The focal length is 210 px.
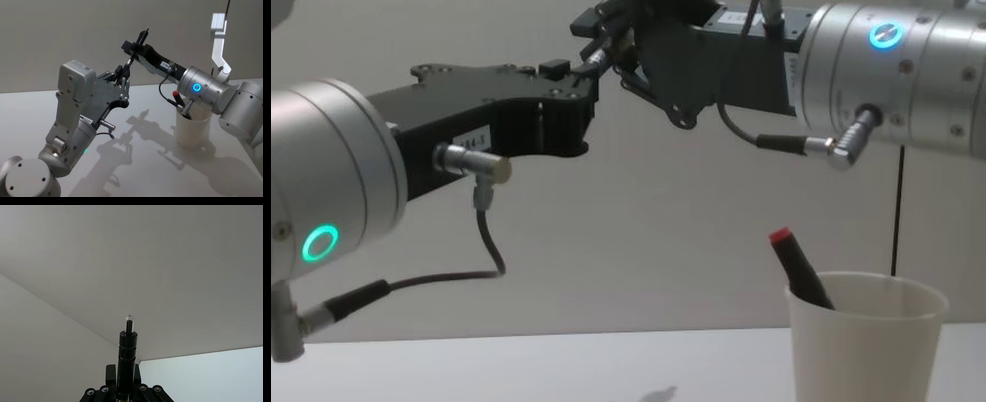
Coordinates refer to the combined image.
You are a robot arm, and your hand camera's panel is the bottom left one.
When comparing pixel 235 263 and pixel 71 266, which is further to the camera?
pixel 71 266

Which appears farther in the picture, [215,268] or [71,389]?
[71,389]

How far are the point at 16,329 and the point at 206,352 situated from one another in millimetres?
661

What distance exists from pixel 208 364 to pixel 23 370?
629 millimetres

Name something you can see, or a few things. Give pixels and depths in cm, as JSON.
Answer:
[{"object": "pen", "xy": [127, 349], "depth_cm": 14.2}]

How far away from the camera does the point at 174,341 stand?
0.582 meters

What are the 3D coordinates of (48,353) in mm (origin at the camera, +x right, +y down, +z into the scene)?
(-323, 195, 784)

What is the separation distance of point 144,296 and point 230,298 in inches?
6.83

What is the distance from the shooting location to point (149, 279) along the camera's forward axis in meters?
0.403

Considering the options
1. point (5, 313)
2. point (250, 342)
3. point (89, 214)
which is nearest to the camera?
point (89, 214)

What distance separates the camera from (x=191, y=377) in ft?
1.828

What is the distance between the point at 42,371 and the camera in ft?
2.486

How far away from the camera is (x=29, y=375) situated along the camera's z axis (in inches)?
28.88

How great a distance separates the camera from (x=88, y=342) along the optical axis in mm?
869

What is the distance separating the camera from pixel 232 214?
23.6 centimetres

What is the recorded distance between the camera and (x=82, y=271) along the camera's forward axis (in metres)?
0.477

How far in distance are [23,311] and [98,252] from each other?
536 millimetres

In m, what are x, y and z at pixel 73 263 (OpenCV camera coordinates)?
(-0.132, -0.091, 0.467)
